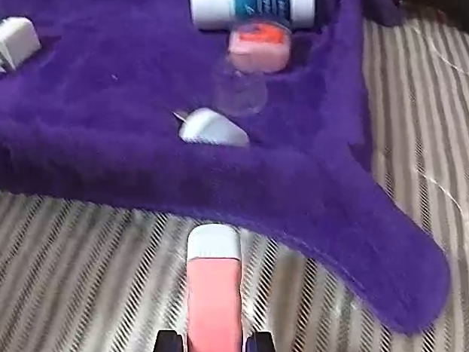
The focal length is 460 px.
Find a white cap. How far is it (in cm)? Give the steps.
Location: (215, 243)
Opposite edges: (188, 242), (240, 241)
Apparent span = √((240 − 188)² + (242 − 241)²) = 52 px
True span ≈ 1.6 cm
Distance = focal length × true span ÷ apparent span = 460 × 1.6 ÷ 52 = 14.2 cm
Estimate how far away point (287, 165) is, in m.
0.160
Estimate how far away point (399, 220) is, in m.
0.151
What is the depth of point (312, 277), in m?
0.173
